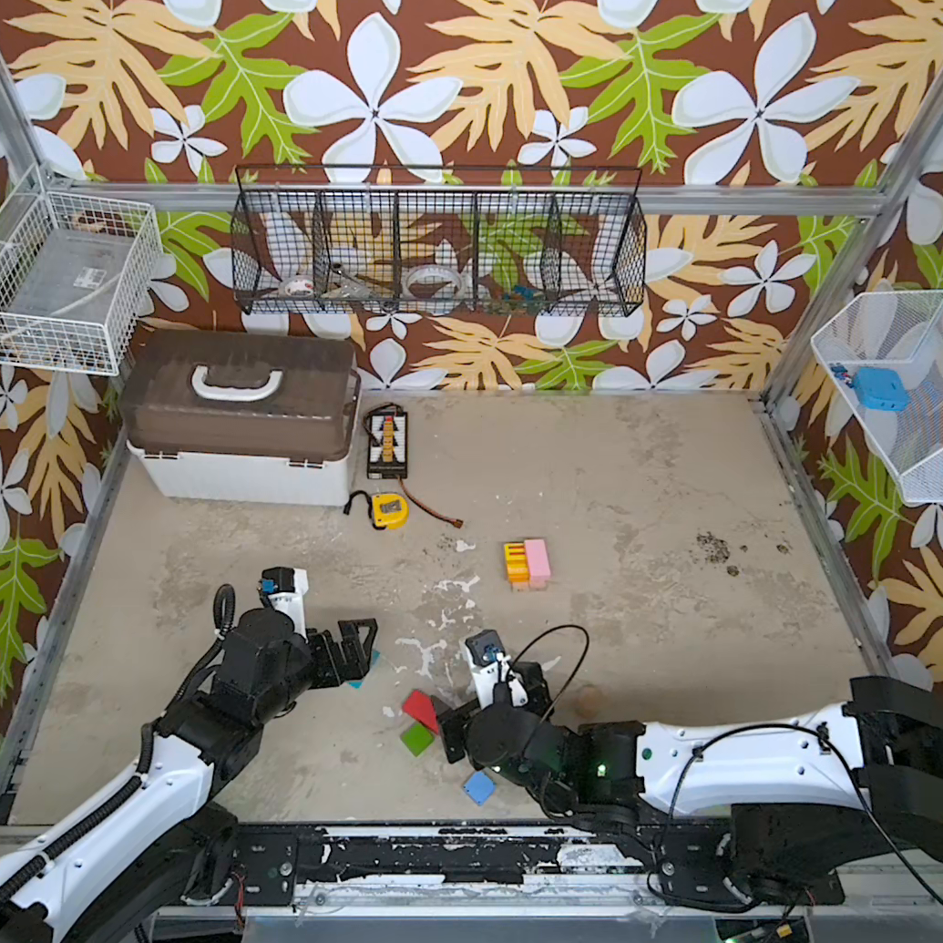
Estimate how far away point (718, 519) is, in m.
1.059
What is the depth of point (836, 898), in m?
0.739
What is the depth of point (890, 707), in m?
0.456
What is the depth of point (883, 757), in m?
0.477
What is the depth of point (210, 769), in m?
0.588
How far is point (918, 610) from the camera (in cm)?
90.8
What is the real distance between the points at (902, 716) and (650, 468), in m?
0.698
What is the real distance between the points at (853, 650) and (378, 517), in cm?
69.9
